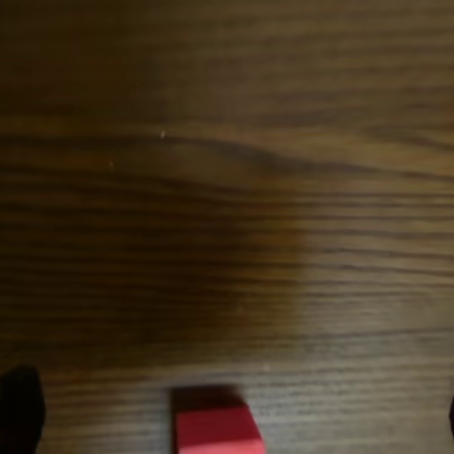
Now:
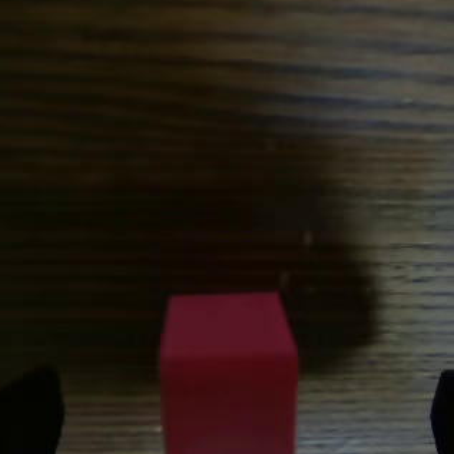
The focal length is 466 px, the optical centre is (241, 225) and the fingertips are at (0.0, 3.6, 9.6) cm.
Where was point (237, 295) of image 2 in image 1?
[220, 411]
